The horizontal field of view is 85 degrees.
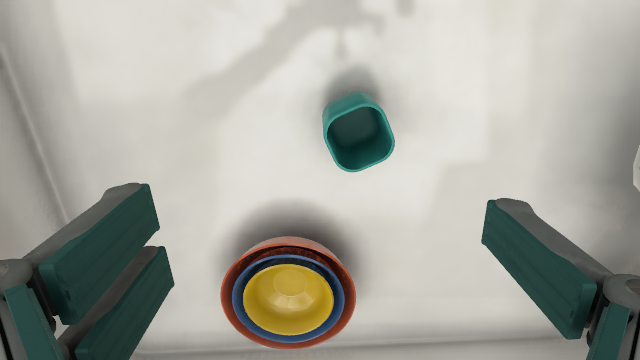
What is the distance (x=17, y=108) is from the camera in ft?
1.134

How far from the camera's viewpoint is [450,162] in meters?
0.379

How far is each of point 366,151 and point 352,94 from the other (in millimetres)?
55

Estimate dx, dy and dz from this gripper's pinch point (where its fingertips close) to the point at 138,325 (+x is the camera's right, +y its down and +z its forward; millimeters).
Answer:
(-60, 29, -19)

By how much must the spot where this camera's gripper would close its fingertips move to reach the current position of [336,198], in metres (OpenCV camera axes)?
(0.017, 0.003, 0.263)

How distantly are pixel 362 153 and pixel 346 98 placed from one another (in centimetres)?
5.4

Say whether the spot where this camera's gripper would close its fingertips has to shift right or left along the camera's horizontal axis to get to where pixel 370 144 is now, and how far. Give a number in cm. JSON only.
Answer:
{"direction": "right", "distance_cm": 4.9}

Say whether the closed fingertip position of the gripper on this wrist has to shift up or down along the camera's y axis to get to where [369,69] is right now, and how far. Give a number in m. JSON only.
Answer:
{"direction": "up", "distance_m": 0.126}

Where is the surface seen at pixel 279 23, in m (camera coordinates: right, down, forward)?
(-0.038, -0.145, 0.323)

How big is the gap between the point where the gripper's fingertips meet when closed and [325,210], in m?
0.269

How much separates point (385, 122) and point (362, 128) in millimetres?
71

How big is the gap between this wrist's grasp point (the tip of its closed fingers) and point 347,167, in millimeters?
181

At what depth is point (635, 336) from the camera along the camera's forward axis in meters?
0.070

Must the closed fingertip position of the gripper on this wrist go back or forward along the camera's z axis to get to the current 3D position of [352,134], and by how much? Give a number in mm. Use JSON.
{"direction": "forward", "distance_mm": 231}

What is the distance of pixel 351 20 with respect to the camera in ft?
1.060

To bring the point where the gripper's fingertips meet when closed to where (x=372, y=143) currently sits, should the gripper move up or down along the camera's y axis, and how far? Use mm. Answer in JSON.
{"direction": "up", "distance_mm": 54}

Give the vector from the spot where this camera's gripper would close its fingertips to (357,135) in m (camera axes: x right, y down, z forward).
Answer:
(0.038, -0.065, 0.231)

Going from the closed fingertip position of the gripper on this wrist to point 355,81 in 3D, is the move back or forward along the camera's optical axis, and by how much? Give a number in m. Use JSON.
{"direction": "forward", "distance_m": 0.213}

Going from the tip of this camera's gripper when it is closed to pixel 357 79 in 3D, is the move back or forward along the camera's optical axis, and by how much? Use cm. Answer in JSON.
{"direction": "forward", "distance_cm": 21.2}

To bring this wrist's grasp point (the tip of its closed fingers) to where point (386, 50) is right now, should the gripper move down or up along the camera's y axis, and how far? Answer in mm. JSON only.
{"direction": "up", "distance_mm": 142}
